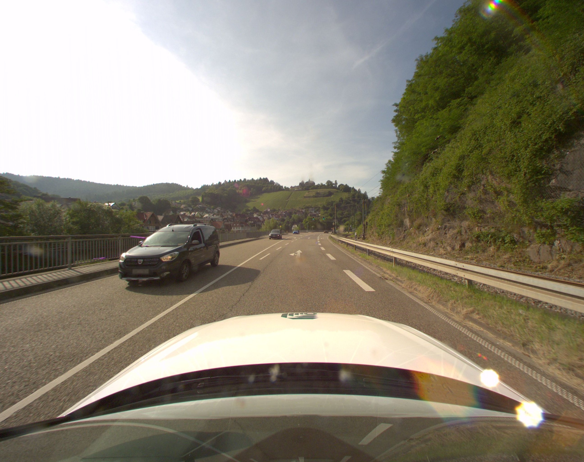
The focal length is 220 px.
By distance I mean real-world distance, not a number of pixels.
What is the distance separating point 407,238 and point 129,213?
68.6 meters

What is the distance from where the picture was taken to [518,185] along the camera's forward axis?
33.3 feet

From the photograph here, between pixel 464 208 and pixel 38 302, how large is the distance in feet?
66.4

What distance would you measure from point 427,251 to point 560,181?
8.63m

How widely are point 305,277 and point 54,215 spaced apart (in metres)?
59.3

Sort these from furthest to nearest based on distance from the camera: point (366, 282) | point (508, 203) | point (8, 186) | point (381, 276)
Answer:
1. point (8, 186)
2. point (508, 203)
3. point (381, 276)
4. point (366, 282)

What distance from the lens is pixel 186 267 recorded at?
7.14 m

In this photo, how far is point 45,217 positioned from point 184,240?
57891 millimetres

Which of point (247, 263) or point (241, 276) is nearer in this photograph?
point (241, 276)

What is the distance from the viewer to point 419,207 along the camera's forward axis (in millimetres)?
20684

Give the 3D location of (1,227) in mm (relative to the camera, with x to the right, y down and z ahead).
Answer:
(-33279, -285, 24697)

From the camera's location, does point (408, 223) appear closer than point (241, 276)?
No

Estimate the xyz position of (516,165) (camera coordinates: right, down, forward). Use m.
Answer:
(10.77, -3.08, 10.70)

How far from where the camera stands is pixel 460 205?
1509 cm

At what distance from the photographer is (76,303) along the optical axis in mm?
4804

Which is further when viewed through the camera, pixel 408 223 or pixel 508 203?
pixel 408 223

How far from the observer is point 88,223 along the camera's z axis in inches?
1905

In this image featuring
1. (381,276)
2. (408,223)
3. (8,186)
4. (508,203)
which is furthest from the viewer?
(8,186)

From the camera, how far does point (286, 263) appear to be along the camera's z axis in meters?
10.3

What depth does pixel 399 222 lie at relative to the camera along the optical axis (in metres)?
24.2

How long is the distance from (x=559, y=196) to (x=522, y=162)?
2.52 m

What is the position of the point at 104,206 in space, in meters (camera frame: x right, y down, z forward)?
(-46.32, -5.51, 52.86)

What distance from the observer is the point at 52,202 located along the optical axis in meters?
45.4
